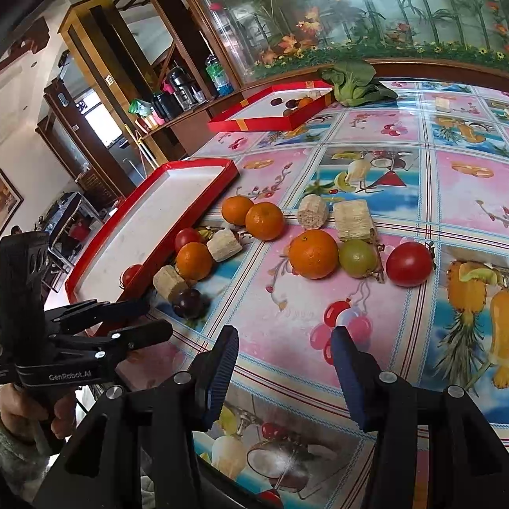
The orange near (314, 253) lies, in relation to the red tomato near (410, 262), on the left side of it in the image.
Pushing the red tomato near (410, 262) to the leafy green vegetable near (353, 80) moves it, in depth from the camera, farther
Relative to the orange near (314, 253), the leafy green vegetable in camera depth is farther.
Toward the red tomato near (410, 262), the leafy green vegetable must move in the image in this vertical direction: down.
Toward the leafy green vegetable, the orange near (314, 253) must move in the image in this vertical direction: up.
